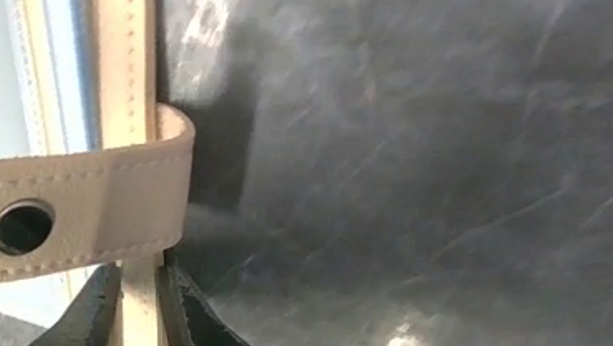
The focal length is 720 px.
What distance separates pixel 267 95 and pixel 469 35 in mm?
33

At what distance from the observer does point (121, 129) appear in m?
0.130

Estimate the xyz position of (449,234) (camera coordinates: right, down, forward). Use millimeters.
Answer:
(22, 10, 125)

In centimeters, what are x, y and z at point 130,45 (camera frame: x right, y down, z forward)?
(-3.1, -2.3, 12.3)

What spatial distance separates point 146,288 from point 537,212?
7.5 cm

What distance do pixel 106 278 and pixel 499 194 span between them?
0.067m

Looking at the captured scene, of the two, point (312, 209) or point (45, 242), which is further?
point (312, 209)

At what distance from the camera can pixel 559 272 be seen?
12.2 centimetres

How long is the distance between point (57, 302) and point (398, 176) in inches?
3.35

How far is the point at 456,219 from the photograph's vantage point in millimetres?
123

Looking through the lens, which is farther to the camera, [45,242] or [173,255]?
[173,255]

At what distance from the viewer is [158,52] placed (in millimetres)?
126

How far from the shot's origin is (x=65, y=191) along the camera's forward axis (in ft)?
0.351

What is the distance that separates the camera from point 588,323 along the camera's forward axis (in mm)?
124

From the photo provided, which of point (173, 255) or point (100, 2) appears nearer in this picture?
point (100, 2)

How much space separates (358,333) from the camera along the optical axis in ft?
0.458

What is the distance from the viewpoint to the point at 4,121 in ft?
0.439

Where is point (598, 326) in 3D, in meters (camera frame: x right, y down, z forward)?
(0.045, 0.024, 0.124)

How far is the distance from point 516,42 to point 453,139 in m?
0.017

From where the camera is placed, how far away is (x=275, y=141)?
12.7 cm
